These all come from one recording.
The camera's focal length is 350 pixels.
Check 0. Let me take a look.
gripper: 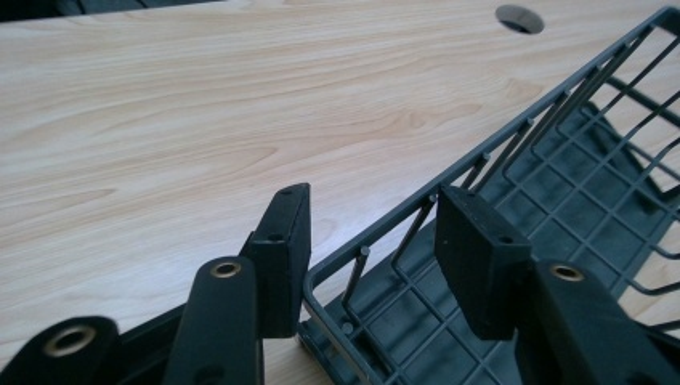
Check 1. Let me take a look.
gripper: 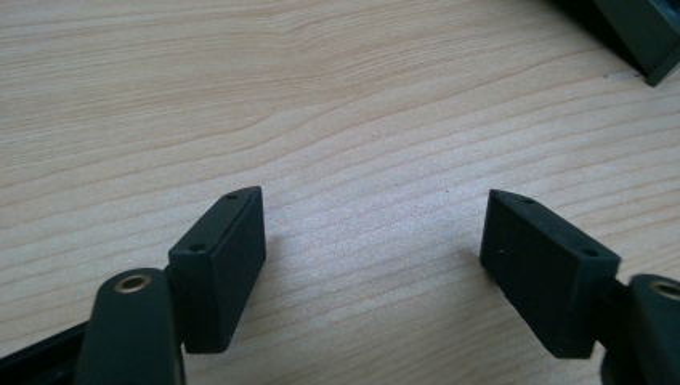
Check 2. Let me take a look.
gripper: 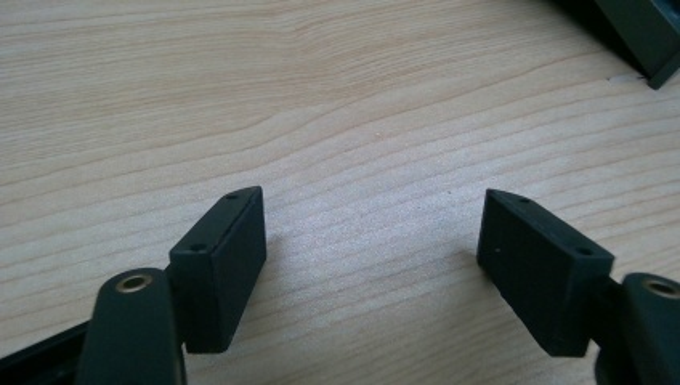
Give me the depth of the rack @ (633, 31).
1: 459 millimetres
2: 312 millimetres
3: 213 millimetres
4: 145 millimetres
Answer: 4
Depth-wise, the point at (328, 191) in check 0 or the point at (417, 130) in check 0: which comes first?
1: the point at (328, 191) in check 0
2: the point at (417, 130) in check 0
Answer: 1
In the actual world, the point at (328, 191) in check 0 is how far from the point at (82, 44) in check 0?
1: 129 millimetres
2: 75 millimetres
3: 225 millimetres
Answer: 3
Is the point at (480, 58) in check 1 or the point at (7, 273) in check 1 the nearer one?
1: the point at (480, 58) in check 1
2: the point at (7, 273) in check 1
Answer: 2
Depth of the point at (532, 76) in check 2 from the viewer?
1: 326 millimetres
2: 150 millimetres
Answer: 2
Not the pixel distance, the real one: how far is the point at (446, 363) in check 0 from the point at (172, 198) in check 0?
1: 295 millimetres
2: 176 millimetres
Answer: 2
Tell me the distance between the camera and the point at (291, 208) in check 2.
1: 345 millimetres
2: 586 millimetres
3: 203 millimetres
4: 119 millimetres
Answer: 4
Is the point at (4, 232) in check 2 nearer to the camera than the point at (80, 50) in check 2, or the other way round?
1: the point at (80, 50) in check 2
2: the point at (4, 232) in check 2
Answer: 2
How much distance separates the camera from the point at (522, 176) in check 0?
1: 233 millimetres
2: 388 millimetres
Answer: 1
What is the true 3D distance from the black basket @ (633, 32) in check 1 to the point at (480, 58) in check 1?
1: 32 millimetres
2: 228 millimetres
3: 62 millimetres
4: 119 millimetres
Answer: 3
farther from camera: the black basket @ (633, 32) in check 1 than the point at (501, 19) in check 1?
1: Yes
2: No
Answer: 2
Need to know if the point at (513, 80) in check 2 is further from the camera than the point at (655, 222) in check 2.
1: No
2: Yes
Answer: 2
